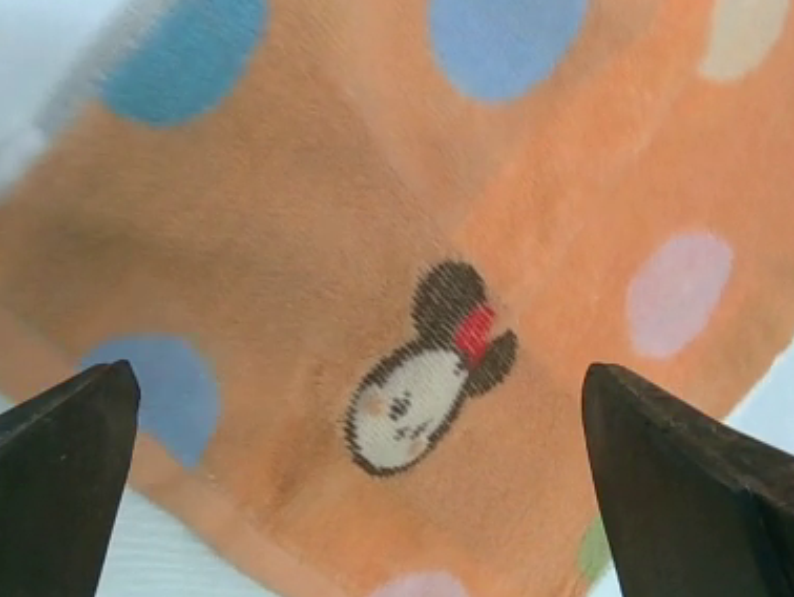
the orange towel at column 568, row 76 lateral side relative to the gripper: right
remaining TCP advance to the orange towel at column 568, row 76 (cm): 10.6
